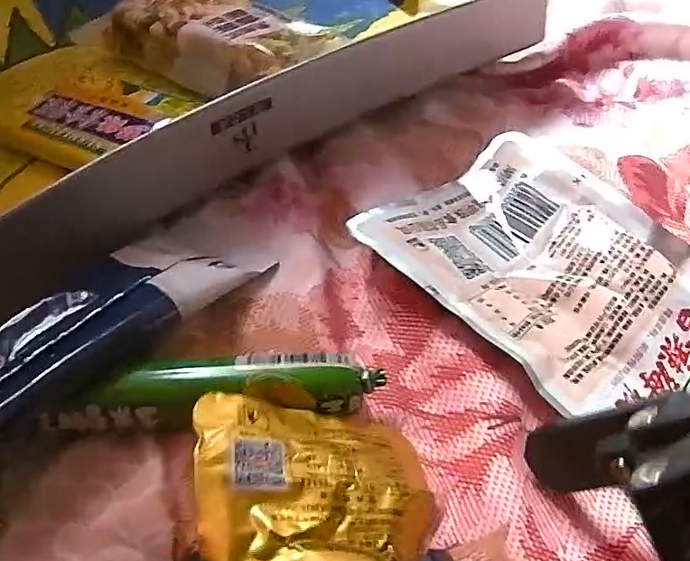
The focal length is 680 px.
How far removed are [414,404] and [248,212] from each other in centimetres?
9.1

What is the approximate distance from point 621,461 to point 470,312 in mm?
76

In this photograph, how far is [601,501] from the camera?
164 mm

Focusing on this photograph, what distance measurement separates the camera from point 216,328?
201 mm

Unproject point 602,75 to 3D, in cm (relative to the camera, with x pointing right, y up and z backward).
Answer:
(13.5, 11.3, -32.7)

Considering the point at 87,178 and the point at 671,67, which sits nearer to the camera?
the point at 87,178

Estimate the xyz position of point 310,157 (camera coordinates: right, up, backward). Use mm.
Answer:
(-13, 48, -255)

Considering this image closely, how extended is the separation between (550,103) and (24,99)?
251 mm

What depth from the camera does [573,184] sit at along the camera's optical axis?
0.240 m

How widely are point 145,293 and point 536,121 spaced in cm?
18.2

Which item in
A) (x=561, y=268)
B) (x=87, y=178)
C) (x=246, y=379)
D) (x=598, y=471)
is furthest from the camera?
(x=561, y=268)

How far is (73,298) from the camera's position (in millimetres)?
186

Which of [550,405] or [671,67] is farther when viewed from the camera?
[671,67]

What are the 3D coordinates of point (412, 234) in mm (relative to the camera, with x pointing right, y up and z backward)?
(22, 16, -223)

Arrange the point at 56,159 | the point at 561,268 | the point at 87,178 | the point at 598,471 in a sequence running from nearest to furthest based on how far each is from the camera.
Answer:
1. the point at 598,471
2. the point at 87,178
3. the point at 561,268
4. the point at 56,159

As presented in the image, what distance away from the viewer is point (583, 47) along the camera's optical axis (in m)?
0.332

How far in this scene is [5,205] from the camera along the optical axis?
241 mm

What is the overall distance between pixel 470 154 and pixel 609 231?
0.216ft

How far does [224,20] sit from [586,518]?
22.9 cm

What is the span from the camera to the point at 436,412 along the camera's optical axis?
18.3 centimetres

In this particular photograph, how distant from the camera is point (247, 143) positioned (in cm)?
22.9

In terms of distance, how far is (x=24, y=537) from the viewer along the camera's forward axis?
154mm

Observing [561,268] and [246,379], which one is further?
[561,268]
